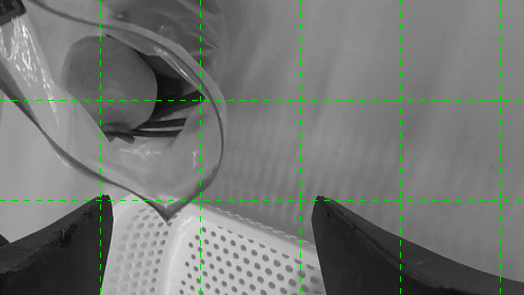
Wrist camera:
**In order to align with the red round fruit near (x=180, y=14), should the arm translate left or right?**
left

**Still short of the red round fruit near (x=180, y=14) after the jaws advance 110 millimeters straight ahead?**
Yes

